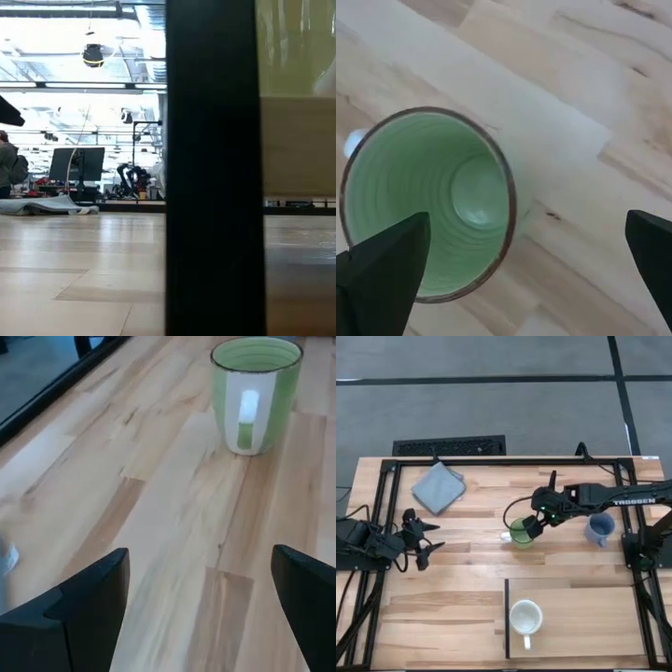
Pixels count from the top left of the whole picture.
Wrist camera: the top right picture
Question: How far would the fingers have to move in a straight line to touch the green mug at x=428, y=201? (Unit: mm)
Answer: That's about 115 mm.

